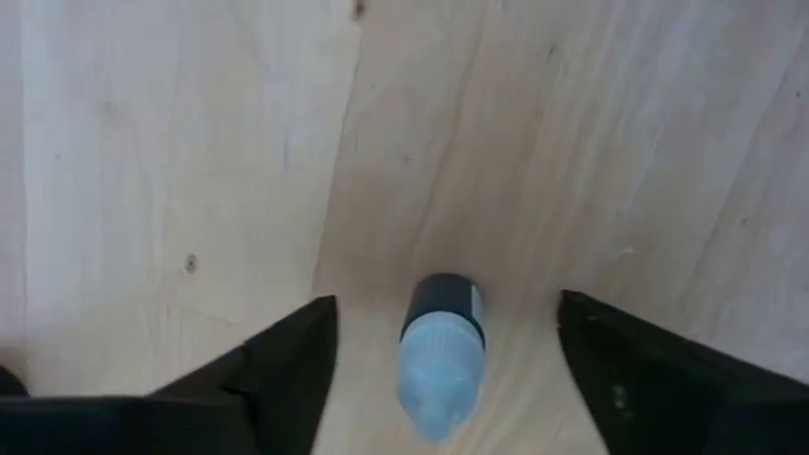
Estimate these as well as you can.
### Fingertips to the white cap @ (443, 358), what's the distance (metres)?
0.034 metres

